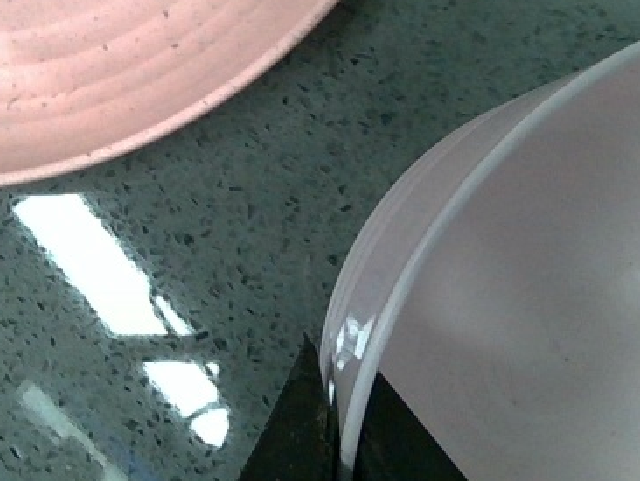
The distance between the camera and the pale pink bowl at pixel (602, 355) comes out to one hundred fifty-six millimetres.
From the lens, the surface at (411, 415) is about eighty-six millimetres away.
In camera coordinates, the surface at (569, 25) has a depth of one hundred seventy-two millimetres.
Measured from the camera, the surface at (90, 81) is one hundred sixty-two millimetres away.
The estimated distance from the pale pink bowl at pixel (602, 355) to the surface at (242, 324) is eighty millimetres.
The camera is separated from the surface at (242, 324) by one hundred seventy millimetres.
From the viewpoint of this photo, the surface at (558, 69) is one hundred seventy-one millimetres away.
